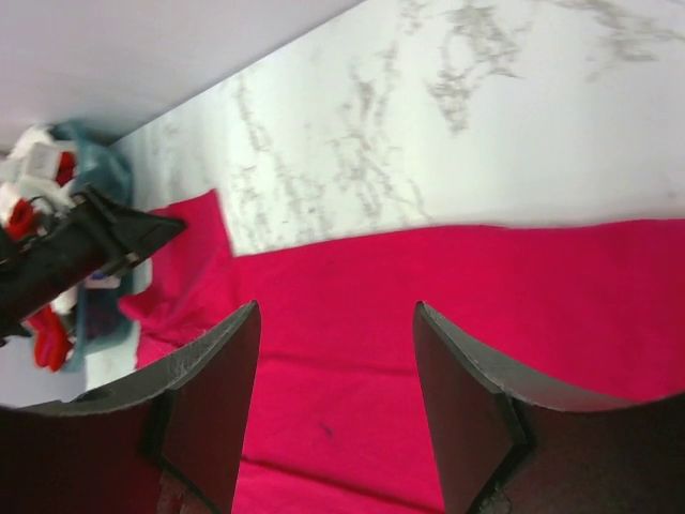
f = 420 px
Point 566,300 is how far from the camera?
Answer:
That's 254mm.
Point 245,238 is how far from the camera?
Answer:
That's 461mm.
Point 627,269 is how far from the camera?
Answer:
That's 234mm.
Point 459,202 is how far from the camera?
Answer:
That's 302mm.
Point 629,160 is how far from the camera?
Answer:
That's 236mm.
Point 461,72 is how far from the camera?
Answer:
That's 302mm.
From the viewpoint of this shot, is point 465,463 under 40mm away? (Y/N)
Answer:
N
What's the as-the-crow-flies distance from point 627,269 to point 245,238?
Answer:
351mm or so.
